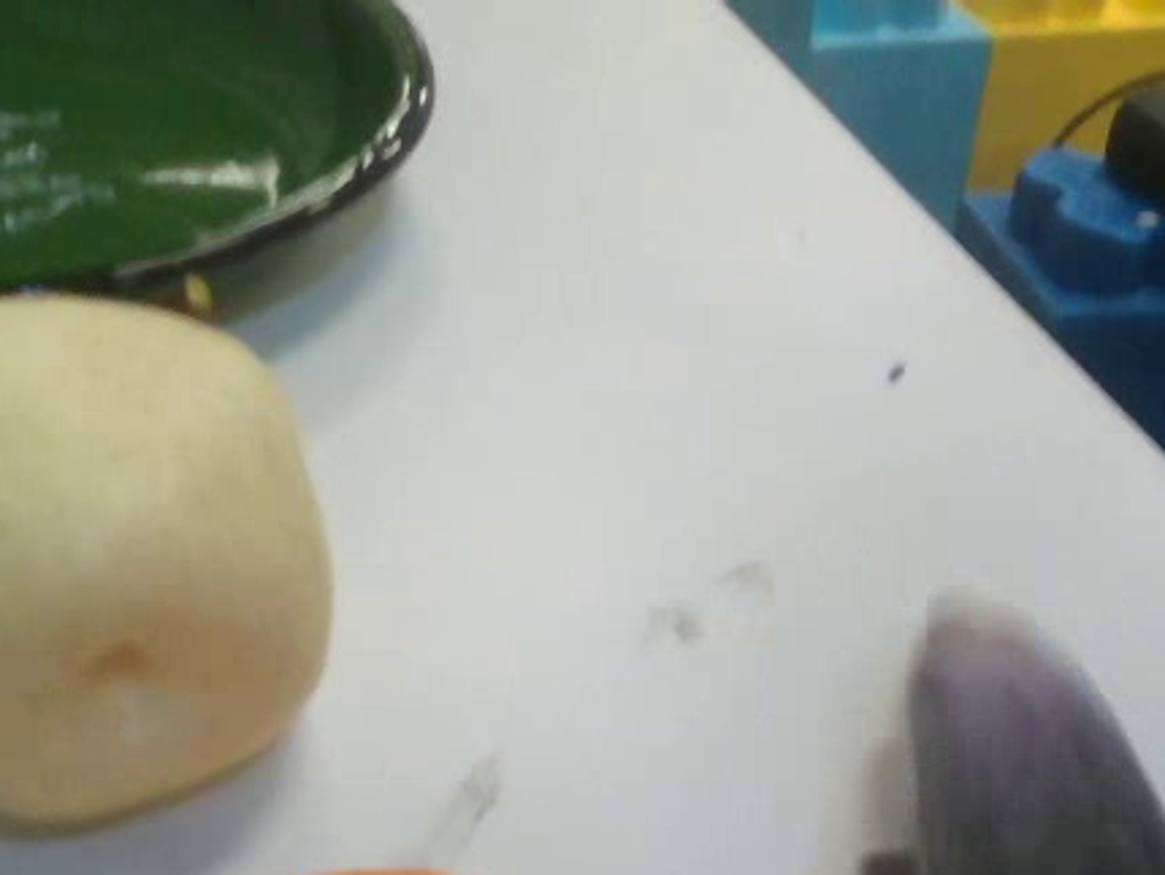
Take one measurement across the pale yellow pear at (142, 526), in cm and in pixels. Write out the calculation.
Actual span: about 7.4 cm
Edges: (142, 307), (142, 805)
Apparent span = 805 - 307 = 498 px
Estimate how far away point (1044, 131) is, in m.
1.32
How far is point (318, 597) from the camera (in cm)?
23.8
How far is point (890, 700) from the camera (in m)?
0.29
